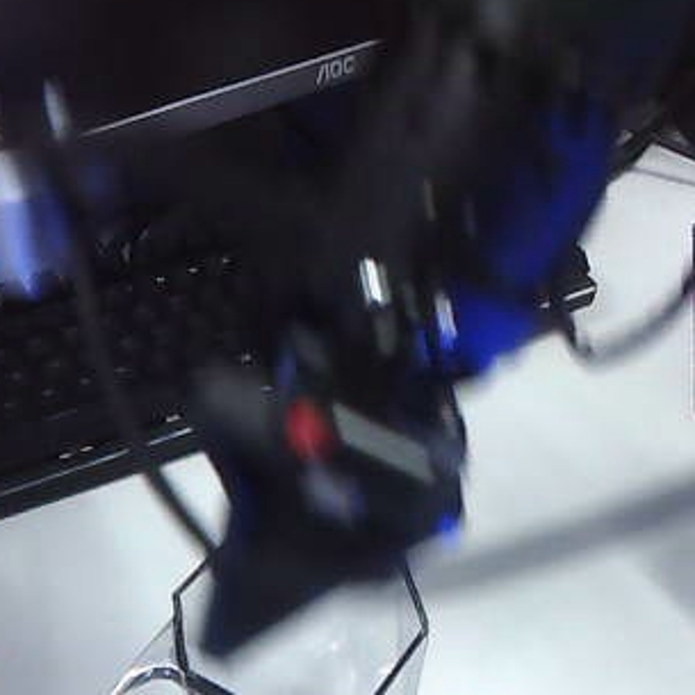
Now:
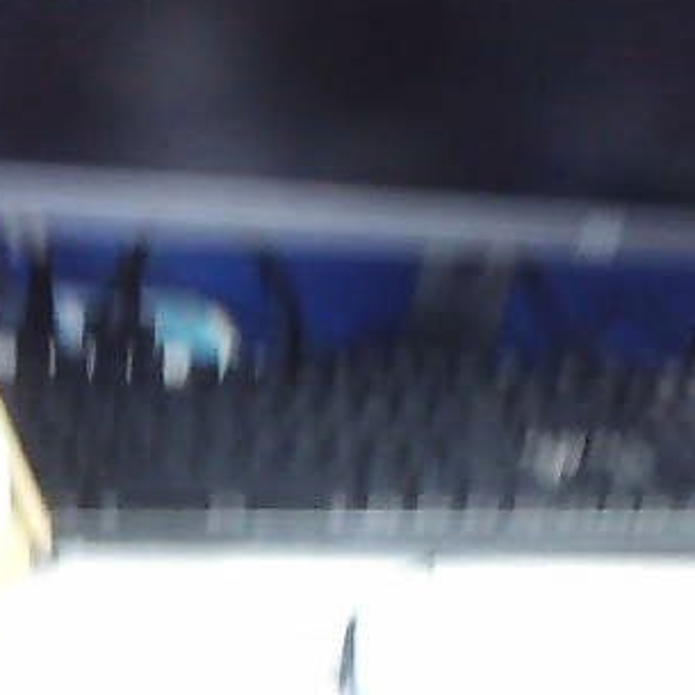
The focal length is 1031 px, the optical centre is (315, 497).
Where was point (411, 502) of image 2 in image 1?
hidden
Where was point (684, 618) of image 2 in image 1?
[490, 416]
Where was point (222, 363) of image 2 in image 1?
[30, 291]
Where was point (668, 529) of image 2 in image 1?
hidden
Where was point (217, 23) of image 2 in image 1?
out of view
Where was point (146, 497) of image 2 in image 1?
[1, 466]
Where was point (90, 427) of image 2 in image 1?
out of view
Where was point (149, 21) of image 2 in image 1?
out of view
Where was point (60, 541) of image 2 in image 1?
out of view
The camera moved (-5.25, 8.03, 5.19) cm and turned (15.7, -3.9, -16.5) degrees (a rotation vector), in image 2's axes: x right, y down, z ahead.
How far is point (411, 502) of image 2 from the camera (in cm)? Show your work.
Match in image 1: hidden, so can't triangulate
Estimated depth ~ 46.3 cm
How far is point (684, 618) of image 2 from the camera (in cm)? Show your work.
Match in image 1: (490, 416)
Lens distortion: small
Corrected for the turn = (490, 416) rotated by (-15.7, 3.9, 16.5) degrees = (542, 765)
Disparity in y = 765 - 618 = 147 px
Pixels from centre = 765 - 497 = 268 px
Depth = (focal length * move down - pixels from centre * move ahead) / disparity = (1031 * 8.03 - 268 * 5.19) / 147 = (8278.93 - 1390.92) / 147 = 6888.01 / 147 = 46.9 cm
